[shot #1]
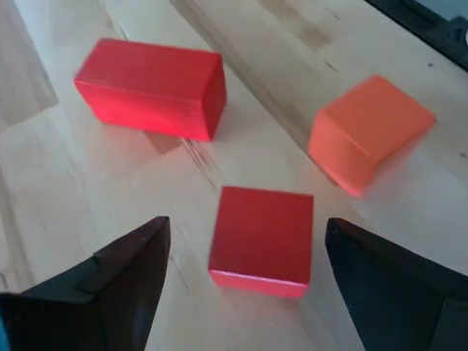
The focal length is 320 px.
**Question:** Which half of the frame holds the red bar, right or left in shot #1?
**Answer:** left

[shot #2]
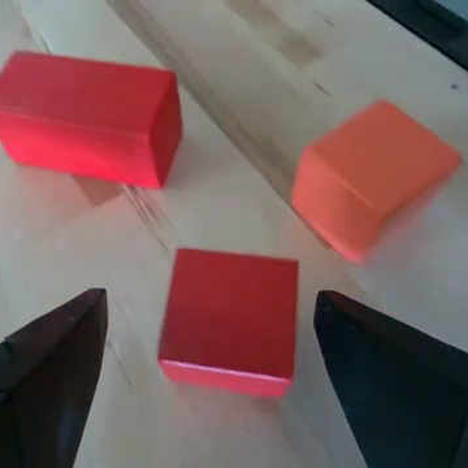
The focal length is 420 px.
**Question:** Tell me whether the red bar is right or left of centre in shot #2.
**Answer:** left

